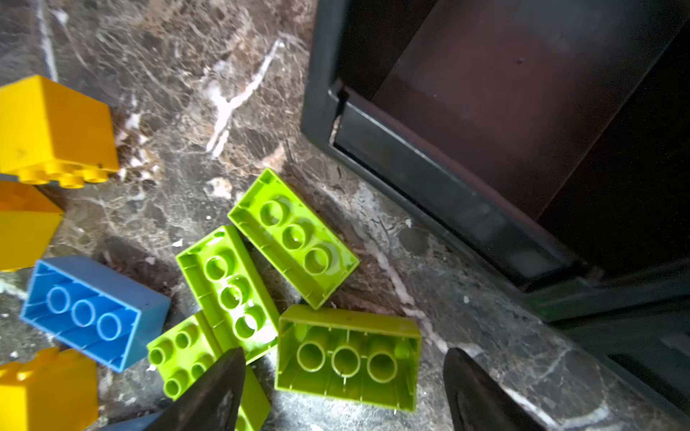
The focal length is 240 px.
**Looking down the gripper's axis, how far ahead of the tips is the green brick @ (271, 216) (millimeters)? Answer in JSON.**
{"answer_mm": 52}

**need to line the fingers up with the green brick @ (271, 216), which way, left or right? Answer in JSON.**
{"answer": "left"}

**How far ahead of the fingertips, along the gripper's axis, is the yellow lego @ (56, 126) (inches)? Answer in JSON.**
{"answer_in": 2.5}

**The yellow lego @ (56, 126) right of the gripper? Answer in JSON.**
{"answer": false}

